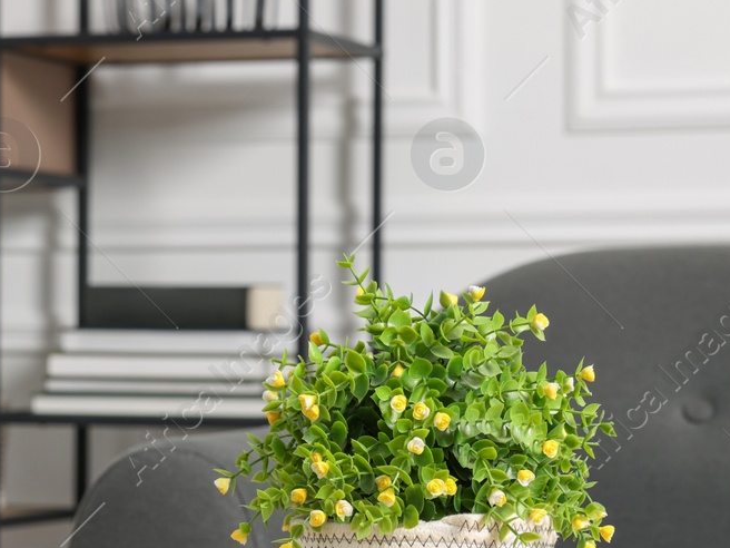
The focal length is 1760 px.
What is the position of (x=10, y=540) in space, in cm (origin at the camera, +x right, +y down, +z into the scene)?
(-59, 44, 287)

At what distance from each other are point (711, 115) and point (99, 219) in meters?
0.98

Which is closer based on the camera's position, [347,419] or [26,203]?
[347,419]

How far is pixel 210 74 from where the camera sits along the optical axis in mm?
2863

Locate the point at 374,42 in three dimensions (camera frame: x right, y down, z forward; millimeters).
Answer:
(13, -355, 2744)

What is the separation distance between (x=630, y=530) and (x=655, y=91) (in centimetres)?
78

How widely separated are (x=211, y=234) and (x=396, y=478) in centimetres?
182

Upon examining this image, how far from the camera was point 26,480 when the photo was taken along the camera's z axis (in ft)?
9.45

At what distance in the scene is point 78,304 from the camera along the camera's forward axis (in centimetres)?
285

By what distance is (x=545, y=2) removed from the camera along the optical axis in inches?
107

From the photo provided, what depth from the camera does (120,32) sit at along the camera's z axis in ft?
8.46

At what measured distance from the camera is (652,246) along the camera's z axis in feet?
7.91

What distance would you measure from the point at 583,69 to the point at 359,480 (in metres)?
1.74

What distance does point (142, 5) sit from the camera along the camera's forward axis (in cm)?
263

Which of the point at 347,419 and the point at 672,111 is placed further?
the point at 672,111

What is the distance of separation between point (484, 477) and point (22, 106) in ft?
5.70

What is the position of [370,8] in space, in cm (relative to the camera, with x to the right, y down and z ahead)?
(1, -42, 281)

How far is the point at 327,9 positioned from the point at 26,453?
0.88m

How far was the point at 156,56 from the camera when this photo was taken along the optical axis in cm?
274

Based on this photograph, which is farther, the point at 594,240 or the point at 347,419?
the point at 594,240

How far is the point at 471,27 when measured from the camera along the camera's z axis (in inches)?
108
